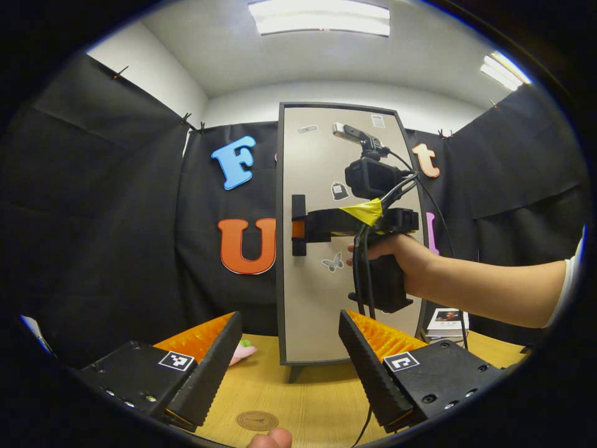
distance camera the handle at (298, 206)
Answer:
44.5 cm.
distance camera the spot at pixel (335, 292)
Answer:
41.9 cm.
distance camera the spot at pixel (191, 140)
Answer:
99.6 cm.
